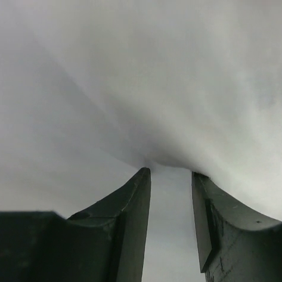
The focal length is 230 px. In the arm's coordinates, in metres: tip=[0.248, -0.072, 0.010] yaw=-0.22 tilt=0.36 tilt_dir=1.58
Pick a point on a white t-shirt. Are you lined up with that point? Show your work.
White t-shirt: at (166, 78)
Spot straight below the gripper: (170, 173)
Offset right in the picture: about -0.001 m
Offset up in the picture: about 0.061 m
Picture right, in the arm's axes = (cos(yaw), sin(yaw)) = (cos(-0.22), sin(-0.22)) = (0.976, -0.218)
Picture up, in the arm's axes = (-sin(yaw), cos(yaw)) = (0.218, 0.976)
Move = offset right * picture right + offset up * picture up = -0.001 * (0.976, -0.218) + 0.061 * (0.218, 0.976) = (0.012, 0.060) m
Goal = tip + move = (0.248, -0.072) + (0.012, 0.060) = (0.260, -0.012) m
Distance to move = sqrt(0.012^2 + 0.060^2) = 0.061 m
Lined up (within 0.02 m)? 0.061 >= 0.02, so no
